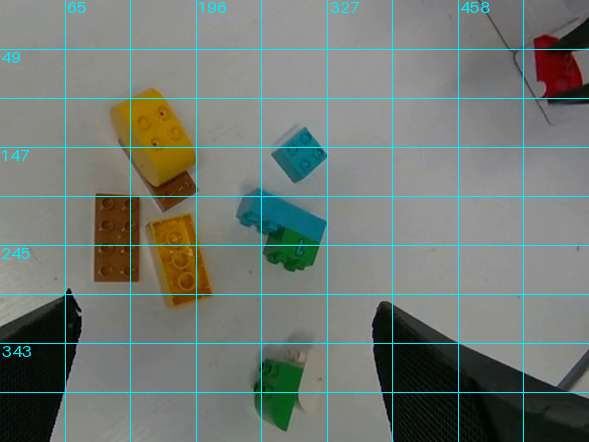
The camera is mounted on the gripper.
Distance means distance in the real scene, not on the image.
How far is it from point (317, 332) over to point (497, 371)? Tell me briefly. Best guess: 33.6 centimeters.
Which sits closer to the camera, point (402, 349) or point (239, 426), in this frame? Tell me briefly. Point (402, 349), it seems.
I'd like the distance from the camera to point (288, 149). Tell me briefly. About 41.8 centimeters.
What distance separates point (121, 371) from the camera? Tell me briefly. I'd estimate 35.2 centimeters.
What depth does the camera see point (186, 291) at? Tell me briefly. Close to 36.7 centimeters.
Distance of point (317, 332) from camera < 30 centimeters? no
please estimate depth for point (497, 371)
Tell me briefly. Depth: 9.7 centimeters.
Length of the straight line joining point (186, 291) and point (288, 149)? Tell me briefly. The distance is about 14.0 centimeters.
